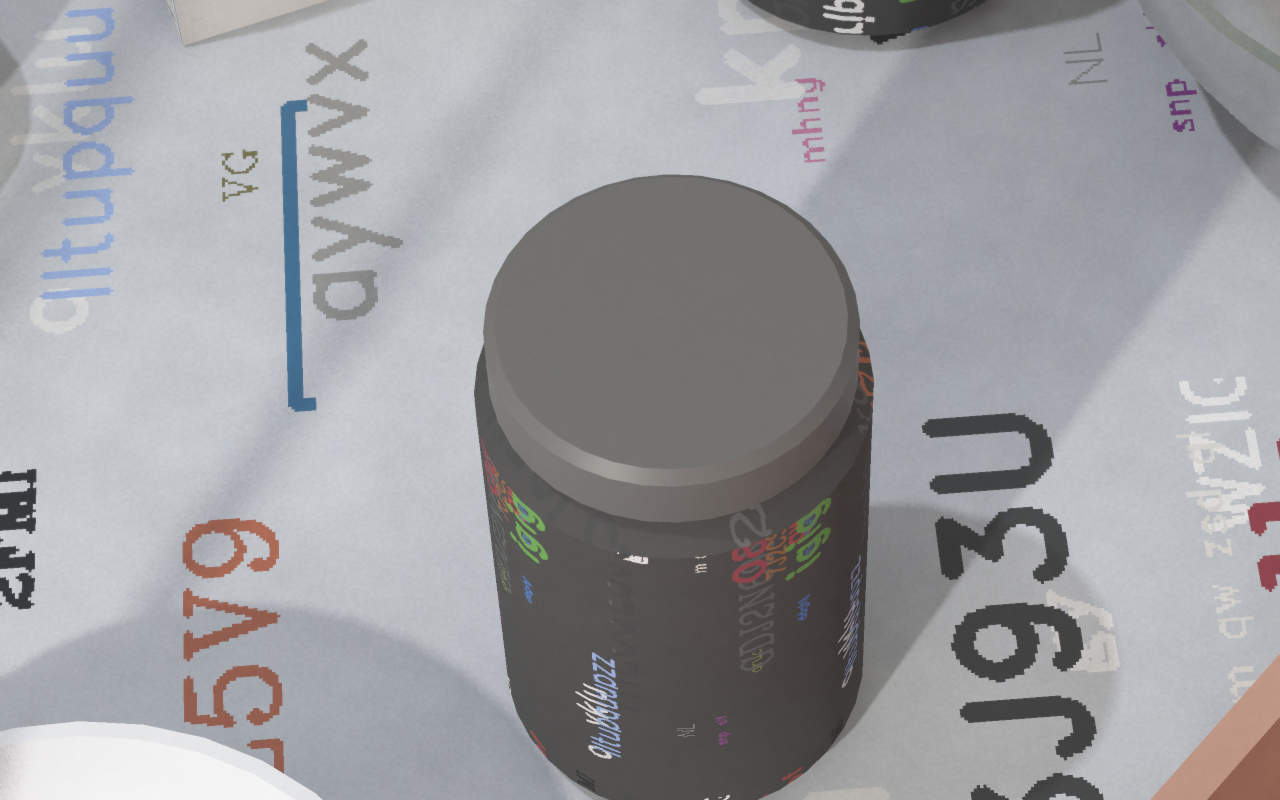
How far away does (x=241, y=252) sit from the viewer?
30.57 inches

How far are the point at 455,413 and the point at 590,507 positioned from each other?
0.136m

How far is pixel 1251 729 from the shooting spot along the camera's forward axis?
2.161 feet

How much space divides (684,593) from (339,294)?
164 millimetres

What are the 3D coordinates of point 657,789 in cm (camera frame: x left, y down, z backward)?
(-0.3, 7.0, -69.0)

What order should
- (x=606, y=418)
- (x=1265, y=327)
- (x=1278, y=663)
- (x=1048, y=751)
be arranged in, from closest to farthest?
1. (x=606, y=418)
2. (x=1278, y=663)
3. (x=1048, y=751)
4. (x=1265, y=327)

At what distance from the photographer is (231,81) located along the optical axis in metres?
0.801

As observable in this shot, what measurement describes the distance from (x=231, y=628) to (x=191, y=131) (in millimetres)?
120

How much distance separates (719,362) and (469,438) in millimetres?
141

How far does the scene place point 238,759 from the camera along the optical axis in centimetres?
68.1

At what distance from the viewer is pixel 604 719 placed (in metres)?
0.673

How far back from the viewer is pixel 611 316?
2.044 feet

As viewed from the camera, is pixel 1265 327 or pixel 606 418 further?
pixel 1265 327

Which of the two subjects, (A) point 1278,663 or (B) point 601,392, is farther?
(A) point 1278,663

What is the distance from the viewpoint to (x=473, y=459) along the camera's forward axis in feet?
2.453

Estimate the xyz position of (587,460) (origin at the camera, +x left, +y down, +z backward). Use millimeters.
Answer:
(8, 10, -609)

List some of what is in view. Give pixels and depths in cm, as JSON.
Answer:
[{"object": "jar", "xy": [678, 488], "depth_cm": 60.8}]

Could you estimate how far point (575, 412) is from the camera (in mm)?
613
